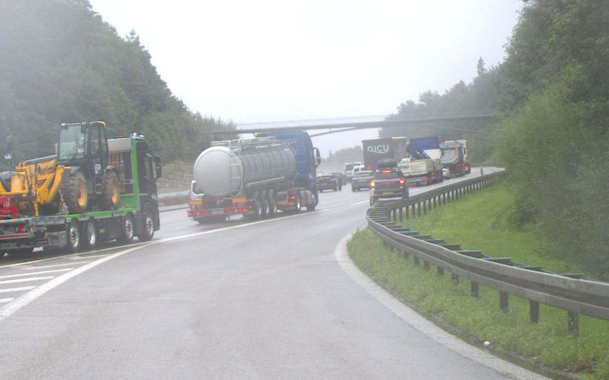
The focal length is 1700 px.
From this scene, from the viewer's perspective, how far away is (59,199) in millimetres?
45930

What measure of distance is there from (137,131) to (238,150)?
50.1 feet

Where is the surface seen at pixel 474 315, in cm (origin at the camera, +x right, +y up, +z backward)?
(195, -143, -1944)

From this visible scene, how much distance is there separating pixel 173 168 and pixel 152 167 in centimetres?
200

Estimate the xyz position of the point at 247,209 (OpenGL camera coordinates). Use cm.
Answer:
(-221, -74, -6599)

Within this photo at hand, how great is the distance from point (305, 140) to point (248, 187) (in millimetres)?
11653

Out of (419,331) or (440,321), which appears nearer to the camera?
(419,331)

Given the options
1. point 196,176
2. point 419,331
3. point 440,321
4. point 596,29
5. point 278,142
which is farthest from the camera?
point 278,142

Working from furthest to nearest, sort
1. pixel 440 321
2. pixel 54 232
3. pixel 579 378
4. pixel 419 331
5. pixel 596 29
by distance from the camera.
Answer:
pixel 54 232 → pixel 596 29 → pixel 440 321 → pixel 419 331 → pixel 579 378

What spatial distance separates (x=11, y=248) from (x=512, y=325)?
2969cm

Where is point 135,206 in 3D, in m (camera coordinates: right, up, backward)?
(-4.99, -0.49, -49.98)

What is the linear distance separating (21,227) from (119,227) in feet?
18.6

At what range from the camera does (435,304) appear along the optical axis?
74.0 feet

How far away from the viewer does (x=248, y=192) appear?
65945 mm

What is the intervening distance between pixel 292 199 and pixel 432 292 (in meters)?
50.5

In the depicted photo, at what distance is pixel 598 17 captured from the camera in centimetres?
3074

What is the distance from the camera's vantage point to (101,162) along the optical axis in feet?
156

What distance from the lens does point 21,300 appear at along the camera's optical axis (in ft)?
83.1

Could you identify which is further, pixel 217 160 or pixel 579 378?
pixel 217 160

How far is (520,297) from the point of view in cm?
2048

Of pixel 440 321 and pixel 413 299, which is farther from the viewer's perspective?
pixel 413 299

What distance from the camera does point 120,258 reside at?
38.3 metres

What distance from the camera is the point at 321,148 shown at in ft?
254
